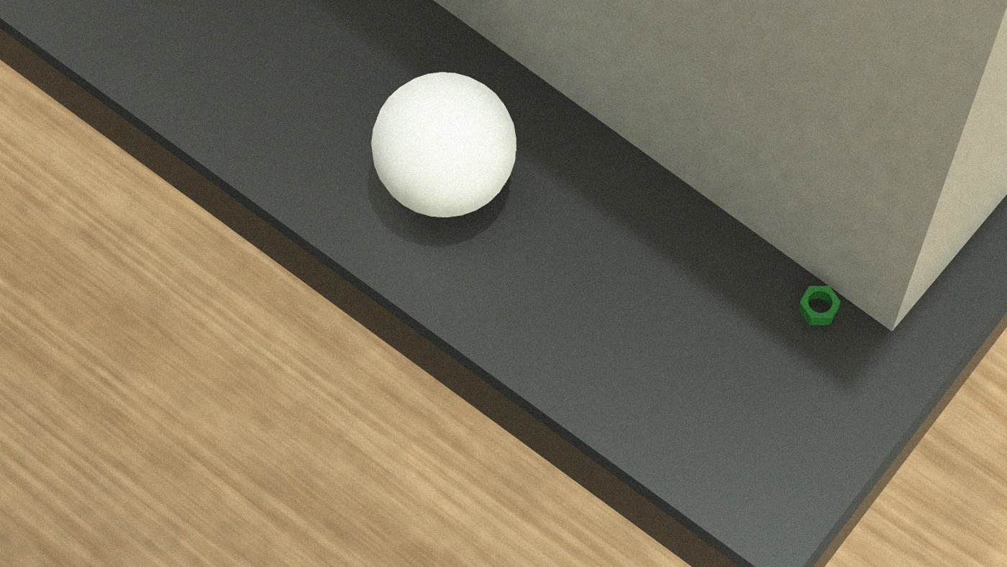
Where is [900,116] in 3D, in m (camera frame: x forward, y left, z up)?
(0.541, -0.093, 0.039)

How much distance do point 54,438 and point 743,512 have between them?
2.805 feet

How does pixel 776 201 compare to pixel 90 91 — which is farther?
pixel 90 91

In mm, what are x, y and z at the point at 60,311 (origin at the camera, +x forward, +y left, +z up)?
(1431, 275, -17)

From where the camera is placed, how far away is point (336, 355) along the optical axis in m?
1.416

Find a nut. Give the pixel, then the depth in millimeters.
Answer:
(821,294), 633 millimeters

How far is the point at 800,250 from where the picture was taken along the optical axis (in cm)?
63.2

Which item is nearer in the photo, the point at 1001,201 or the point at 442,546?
the point at 1001,201

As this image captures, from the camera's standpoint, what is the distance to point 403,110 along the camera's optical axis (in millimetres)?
619

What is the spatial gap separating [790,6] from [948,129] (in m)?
0.047

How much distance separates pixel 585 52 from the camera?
0.633 metres

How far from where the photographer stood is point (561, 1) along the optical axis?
24.37 inches

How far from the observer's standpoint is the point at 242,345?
1.420 m

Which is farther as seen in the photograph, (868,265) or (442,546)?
(442,546)

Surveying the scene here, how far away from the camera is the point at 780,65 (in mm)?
563

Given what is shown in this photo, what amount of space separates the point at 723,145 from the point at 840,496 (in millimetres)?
98

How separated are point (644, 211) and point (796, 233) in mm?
46

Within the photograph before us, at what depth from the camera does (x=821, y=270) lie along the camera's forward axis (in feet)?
2.075
